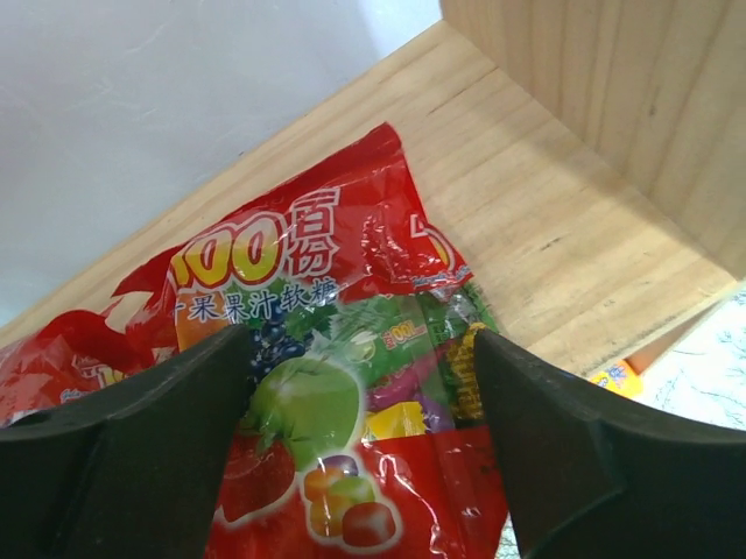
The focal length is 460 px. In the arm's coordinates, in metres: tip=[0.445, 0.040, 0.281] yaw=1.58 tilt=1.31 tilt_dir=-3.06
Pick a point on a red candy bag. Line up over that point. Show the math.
Red candy bag: at (361, 457)
Going straight down, the gripper lands at: (359, 338)
Error right in the image ≈ 0.003 m
Error up in the image ≈ -0.036 m
Image right, in the arm's axes = (cos(yaw), sin(yaw)) = (cos(1.58), sin(1.58)) = (-0.009, 1.000)
Image up, in the arm's axes = (-sin(yaw), cos(yaw)) = (-1.000, -0.009)
Move = error right × image right + error up × image up = 0.003 × (-0.009, 1.000) + (-0.036) × (-1.000, -0.009) = (0.036, 0.003) m
Target = tip + move = (0.445, 0.040) + (0.036, 0.003) = (0.481, 0.043) m
Length of the move = √(0.036² + 0.003²) = 0.036 m
Lined up before the move (within 0.02 m)? 0.036 ≥ 0.02, so no
